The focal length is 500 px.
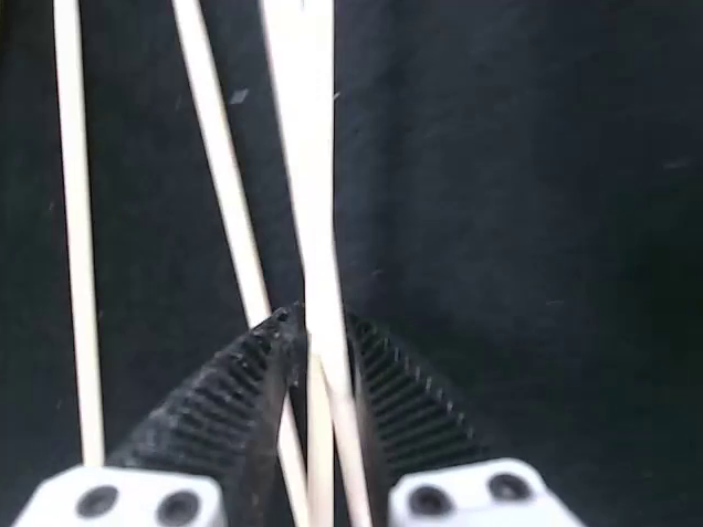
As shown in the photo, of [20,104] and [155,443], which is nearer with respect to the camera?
[155,443]

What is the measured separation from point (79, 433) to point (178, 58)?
0.386ft

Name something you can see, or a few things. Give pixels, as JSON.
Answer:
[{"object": "chopstick", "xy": [307, 164]}]

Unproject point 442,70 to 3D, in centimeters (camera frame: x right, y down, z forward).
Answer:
(2.5, -5.3, 13.6)

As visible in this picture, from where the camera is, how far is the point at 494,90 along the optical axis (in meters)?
0.138

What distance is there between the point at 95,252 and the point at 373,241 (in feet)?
0.267

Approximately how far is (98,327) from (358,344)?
84 millimetres

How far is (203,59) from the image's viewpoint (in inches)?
5.36

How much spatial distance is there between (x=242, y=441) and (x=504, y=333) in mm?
91

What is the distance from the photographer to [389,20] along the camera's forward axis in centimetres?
13.3

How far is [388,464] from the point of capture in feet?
0.283

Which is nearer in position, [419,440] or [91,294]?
[419,440]

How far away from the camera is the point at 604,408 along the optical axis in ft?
0.513

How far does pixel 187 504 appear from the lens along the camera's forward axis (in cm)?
7.5

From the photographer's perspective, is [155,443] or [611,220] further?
[611,220]

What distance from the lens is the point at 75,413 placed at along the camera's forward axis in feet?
0.510

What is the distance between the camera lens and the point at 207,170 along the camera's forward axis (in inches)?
5.58

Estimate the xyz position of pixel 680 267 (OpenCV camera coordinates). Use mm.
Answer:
(96, 1, 148)
